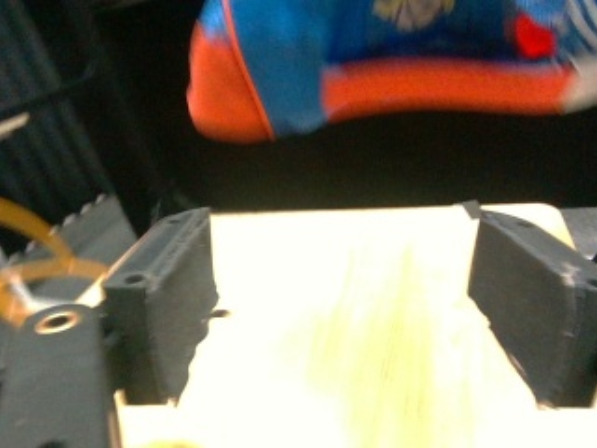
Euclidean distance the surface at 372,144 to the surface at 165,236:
1.138 m
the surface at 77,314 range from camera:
0.069 m
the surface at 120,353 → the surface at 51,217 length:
2.515 m
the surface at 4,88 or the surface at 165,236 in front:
the surface at 165,236
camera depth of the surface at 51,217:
2.217 m
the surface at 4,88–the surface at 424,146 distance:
1.653 m
